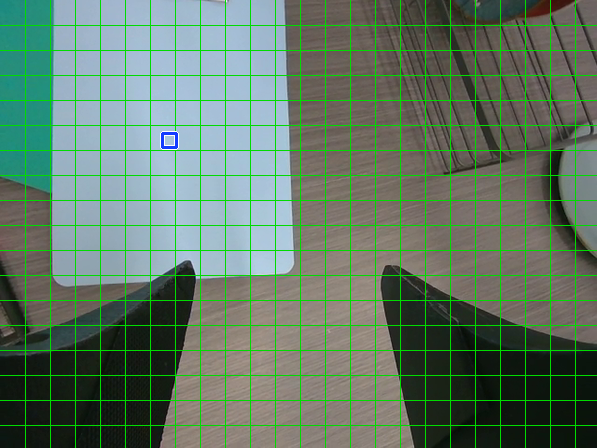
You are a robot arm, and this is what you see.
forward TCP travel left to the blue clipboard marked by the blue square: 8.2 inches
